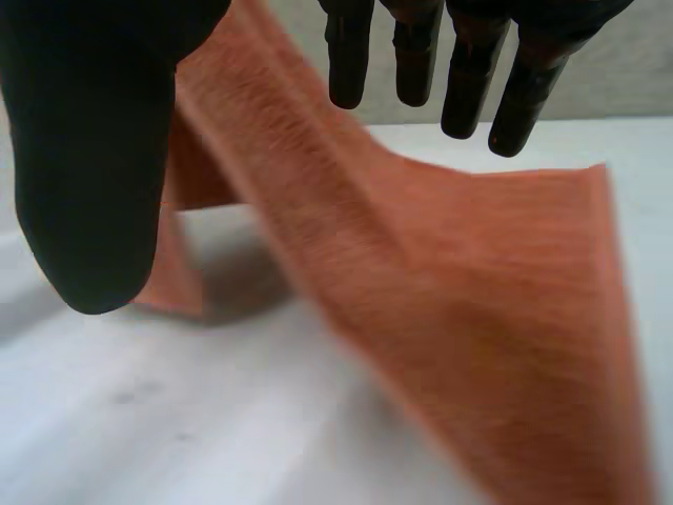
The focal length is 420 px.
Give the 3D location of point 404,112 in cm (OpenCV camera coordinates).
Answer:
(13.5, -25.9, 78.3)

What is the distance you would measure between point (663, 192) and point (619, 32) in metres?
0.282

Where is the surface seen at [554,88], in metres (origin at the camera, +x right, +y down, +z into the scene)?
(0.340, -0.245, 0.630)

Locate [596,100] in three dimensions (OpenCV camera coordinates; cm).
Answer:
(39.0, -21.9, 60.5)

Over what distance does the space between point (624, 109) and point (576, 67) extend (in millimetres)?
91

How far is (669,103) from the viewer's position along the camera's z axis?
56.1 centimetres

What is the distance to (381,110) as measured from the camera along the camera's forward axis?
81.0 cm

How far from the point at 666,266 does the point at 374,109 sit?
1.944 feet

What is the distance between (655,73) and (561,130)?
0.438 feet

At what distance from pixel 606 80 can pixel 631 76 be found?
2.9 centimetres

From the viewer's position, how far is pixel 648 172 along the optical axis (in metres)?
0.448

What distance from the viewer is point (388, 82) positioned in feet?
2.538

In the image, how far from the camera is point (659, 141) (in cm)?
50.3

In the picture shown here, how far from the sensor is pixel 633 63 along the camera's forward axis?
1.850 feet

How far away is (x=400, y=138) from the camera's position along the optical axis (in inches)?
28.02

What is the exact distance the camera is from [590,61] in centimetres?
58.9

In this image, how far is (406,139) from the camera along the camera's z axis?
697 millimetres

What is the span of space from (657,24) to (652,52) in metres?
0.032
